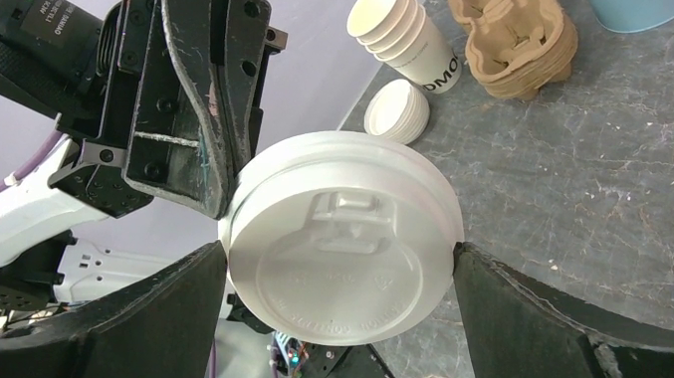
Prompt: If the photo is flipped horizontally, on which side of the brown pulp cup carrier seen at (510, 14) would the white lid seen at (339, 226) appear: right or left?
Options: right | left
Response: right

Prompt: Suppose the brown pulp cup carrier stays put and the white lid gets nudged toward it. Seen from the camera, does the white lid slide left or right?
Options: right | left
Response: right

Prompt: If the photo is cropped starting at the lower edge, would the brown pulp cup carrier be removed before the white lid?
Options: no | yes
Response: no

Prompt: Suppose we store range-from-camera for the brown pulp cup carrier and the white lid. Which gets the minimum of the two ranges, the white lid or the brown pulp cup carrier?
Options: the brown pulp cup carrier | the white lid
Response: the white lid

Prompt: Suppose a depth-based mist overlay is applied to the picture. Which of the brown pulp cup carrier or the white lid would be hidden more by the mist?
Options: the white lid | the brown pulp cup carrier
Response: the brown pulp cup carrier

